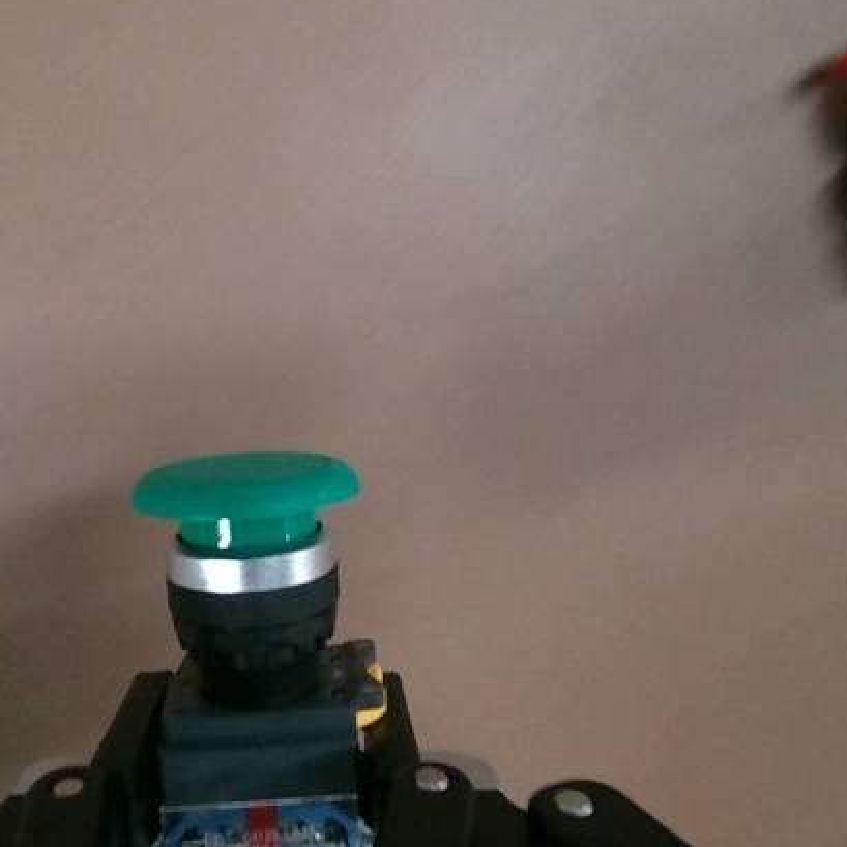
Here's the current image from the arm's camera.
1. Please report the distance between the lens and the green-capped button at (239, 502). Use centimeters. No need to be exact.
Approx. 13 cm.
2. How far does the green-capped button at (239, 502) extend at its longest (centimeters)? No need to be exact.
Approx. 3 cm.
